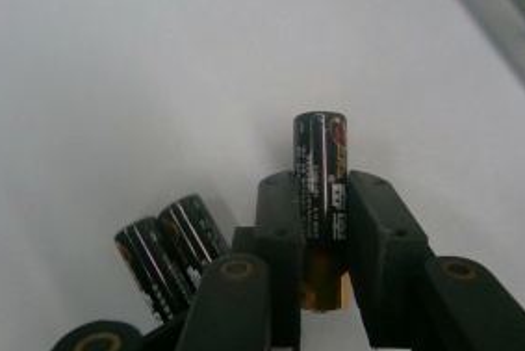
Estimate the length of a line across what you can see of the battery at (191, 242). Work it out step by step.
Real span ≈ 1.4 cm
Edges: (171, 254), (216, 228)
Span in pixels = √((216 - 171)² + (254 - 228)²) = 52 px
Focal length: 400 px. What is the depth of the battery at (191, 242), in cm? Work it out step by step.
Distance = focal length · real span / span in pixels = 400 · 1.4 / 52 = 10.8 cm
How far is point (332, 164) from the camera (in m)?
0.10
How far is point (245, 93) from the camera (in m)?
0.13
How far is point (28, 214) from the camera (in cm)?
13.1
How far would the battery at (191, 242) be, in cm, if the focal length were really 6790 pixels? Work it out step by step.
Distance = focal length · real span / span in pixels = 6790 · 1.4 / 52 = 182.8 cm
